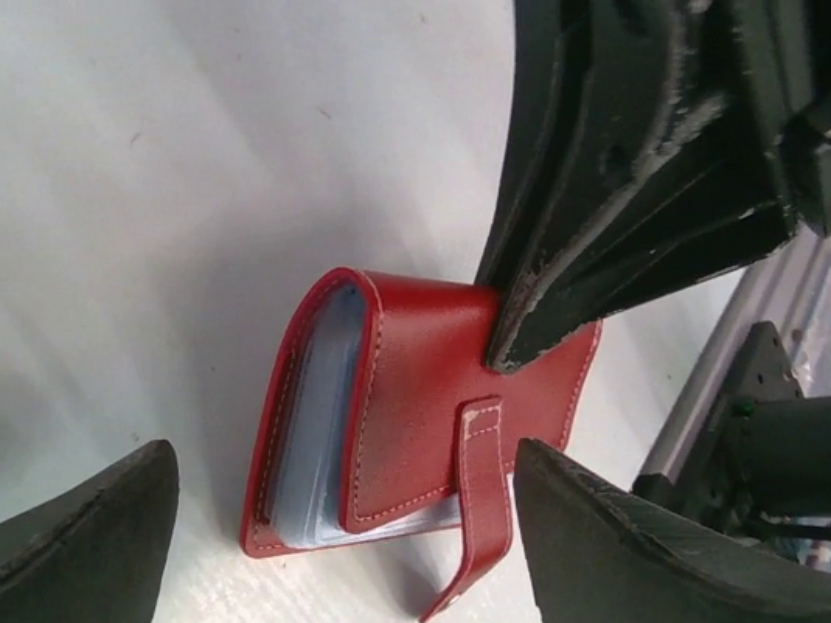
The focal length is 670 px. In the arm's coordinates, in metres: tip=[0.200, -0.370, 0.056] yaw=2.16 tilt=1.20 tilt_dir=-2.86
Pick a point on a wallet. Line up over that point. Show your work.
Wallet: pixel (395, 423)
Going straight down, the gripper lands at: (279, 463)
Gap right in the image ≈ 0.020 m
Gap up in the image ≈ 0.010 m
Image right, in the arm's axes = (cos(yaw), sin(yaw)) = (cos(2.16), sin(2.16)) = (-0.556, 0.831)
Image up, in the arm's axes = (-sin(yaw), cos(yaw)) = (-0.831, -0.556)
Move = gap right * image right + gap up * image up = 0.020 * (-0.556, 0.831) + 0.010 * (-0.831, -0.556) = (-0.019, 0.011) m
New position = tip + move = (0.200, -0.370) + (-0.019, 0.011) = (0.181, -0.359) m
Length of the move = sqrt((-0.019)^2 + 0.011^2) = 0.022 m
Lined up to begin with (within 0.02 m)? 0.022 >= 0.02, so no
